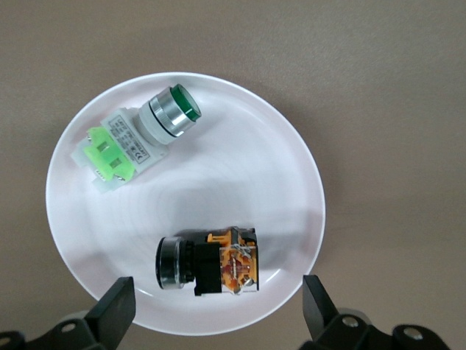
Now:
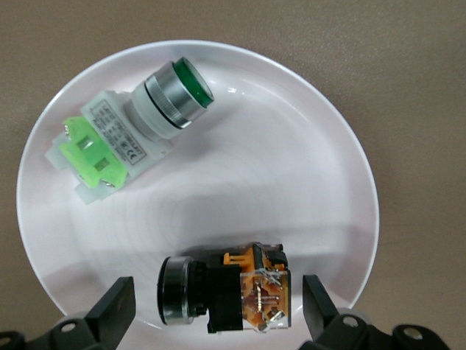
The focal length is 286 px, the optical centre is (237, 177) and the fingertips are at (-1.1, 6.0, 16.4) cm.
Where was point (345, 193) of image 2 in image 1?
[302, 187]
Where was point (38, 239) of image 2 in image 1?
[60, 222]
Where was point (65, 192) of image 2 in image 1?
[84, 184]
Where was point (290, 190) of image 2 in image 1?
[260, 184]
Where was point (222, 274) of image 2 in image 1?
[206, 249]
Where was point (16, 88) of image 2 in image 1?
[45, 102]
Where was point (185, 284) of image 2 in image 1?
[177, 258]
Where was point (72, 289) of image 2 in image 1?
[87, 263]
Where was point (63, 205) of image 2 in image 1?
[82, 195]
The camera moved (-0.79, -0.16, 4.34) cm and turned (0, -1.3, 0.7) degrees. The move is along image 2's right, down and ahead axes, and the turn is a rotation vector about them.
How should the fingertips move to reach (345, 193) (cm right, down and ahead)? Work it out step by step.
In image 1: (302, 187)
Lens distortion: small
With the camera's turn undone = (302, 187) rotated by (0, 1.3, -0.7) degrees = (309, 186)
Parallax in x = 309 - 345 = -36 px
Pixels from centre = 309 - 237 = 72 px
Depth = (focal length * move right - pixels from centre * move ahead) / parallax = (286 * (-0.79) - 72 * 4.34) / (-36) = (-225.94 - 312.48) / (-36) = -538.42 / (-36) = 15.0 cm
Right of the camera = (x - centre x) * depth / focal length = (345 - 237) * 15.0 / 286 = 5.7 cm
Down from the camera = (y - centre y) * depth / focal length = (193 - 177) * 15.0 / 286 = 0.8 cm
From the fingertips = (right, down, depth) - fingertips = (5.7, 0.8, 15.0) - (-1.1, 6.0, 16.4) = (6.8, -5.2, -1.4) cm
Between the fingers? no
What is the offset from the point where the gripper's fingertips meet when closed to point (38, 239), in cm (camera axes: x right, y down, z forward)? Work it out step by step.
In image 1: (60, 222)
Lens distortion: small
With the camera's turn undone = (60, 222) rotated by (0, 1.3, -0.7) degrees = (69, 223)
Parallax in x = 69 - 38 = 31 px
Pixels from centre = 69 - 237 = -168 px
Depth = (focal length * move right - pixels from centre * move ahead) / parallax = (286 * (-0.79) - (-168) * 4.34) / 31 = (-225.94 - (-729.12)) / 31 = 503.18 / 31 = 16.2 cm
Right of the camera = (x - centre x) * depth / focal length = (38 - 237) * 16.2 / 286 = -11.3 cm
Down from the camera = (y - centre y) * depth / focal length = (239 - 177) * 16.2 / 286 = 3.5 cm
From the fingertips = (right, down, depth) - fingertips = (-11.3, 3.5, 16.2) - (-1.1, 6.0, 16.4) = (-10.2, -2.5, -0.2) cm
Between the fingers? no
